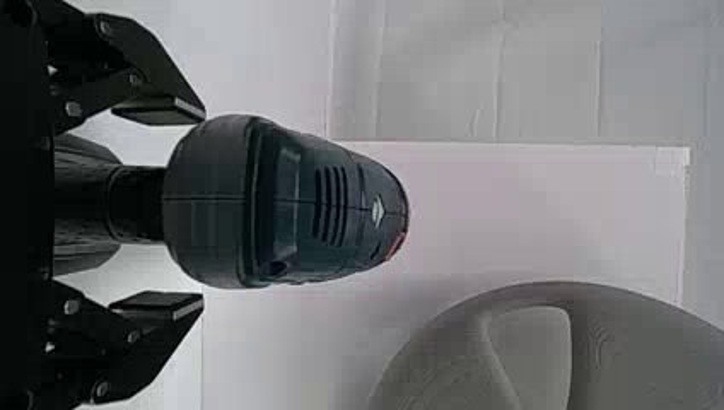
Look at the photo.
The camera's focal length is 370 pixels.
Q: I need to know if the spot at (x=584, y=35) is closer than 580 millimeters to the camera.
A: no
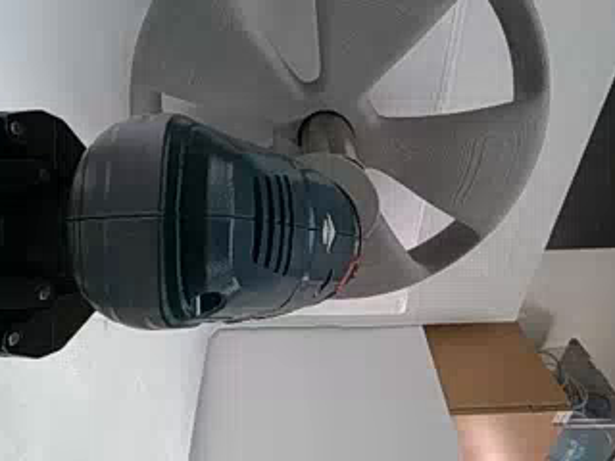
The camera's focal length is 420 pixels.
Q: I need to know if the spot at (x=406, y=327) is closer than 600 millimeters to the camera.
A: no
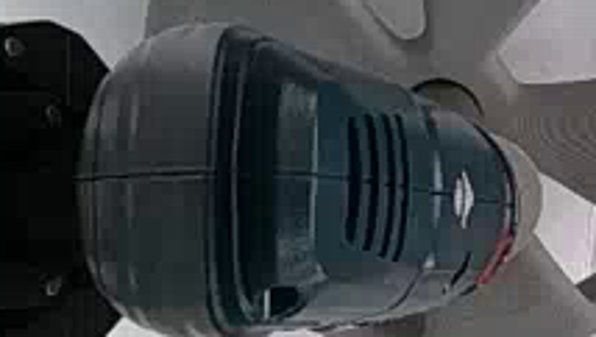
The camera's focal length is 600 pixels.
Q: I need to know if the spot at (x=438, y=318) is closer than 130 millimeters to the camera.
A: no
